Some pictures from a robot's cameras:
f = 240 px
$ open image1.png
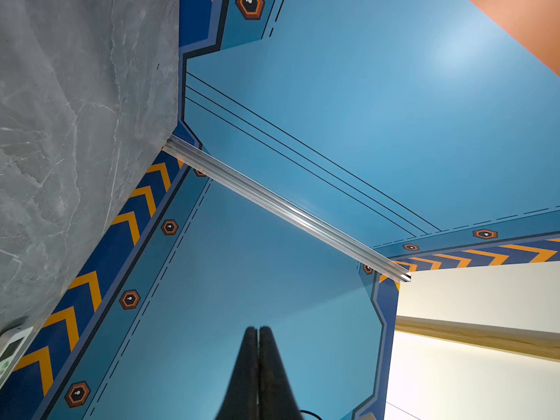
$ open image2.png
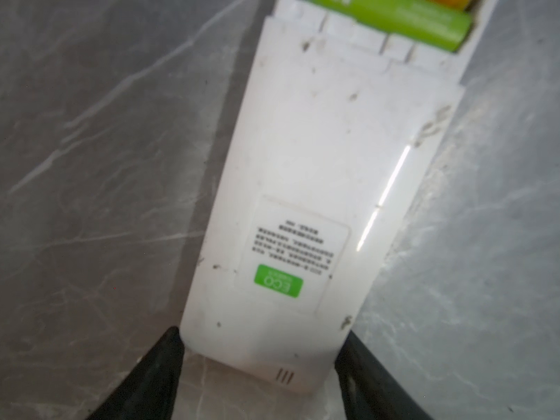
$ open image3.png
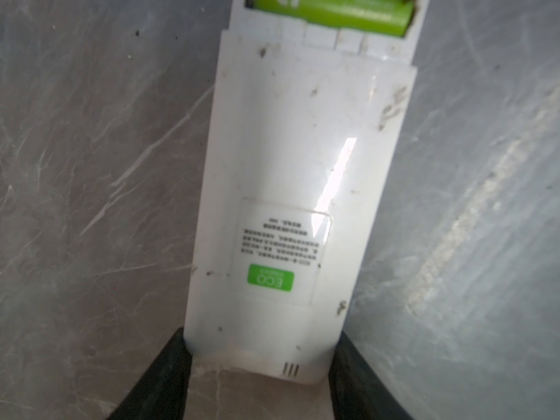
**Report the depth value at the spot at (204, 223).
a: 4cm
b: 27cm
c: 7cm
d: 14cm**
c

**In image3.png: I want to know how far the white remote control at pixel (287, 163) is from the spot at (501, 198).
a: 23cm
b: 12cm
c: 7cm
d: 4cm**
c

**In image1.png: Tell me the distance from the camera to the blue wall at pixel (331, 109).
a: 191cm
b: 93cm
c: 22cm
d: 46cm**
d

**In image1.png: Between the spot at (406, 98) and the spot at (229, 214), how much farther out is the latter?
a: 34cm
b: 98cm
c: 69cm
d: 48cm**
a

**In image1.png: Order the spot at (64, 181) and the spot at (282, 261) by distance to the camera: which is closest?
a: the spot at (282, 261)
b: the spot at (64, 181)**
b

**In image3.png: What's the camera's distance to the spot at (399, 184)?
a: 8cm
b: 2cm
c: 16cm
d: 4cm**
a

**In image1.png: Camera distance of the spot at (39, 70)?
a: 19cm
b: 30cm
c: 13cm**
a

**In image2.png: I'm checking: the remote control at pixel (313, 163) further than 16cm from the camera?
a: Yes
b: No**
b

